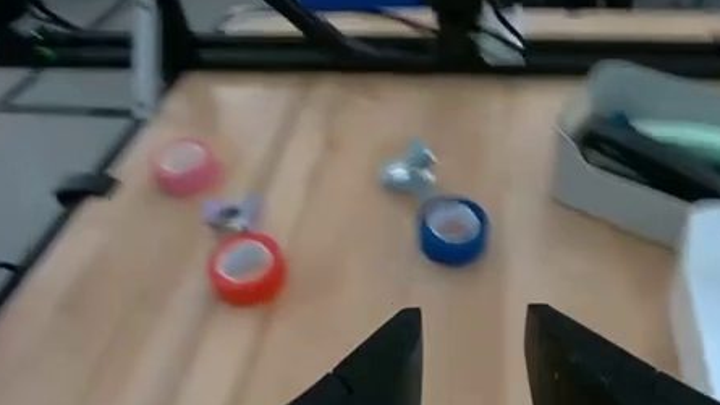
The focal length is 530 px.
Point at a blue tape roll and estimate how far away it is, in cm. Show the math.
Pixel: (453, 217)
Edge pixels: (419, 231), (487, 231)
Span in pixels = 487 - 419 = 68 px
True span ≈ 5.7 cm
Distance = focal length · true span / span in pixels = 530 · 5.7 / 68 = 44.4 cm
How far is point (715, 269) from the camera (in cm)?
40.4
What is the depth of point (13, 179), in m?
1.852
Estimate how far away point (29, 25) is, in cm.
71.0
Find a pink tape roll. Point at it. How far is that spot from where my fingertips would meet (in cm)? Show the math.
Where the fingertips would meet: pixel (472, 327), depth ≈ 10.9 cm
Pink tape roll: pixel (186, 169), depth ≈ 51.7 cm
Ahead = object depth - fingertip depth = 51.7 - 10.9 = 40.8 cm
Right of the fingertips ≈ -24.2 cm
Down from the fingertips ≈ -8.6 cm
Total distance = √(ahead² + right² + down²) = √(40.8² + (-24.2)² + (-8.6)²) = 48.2 cm
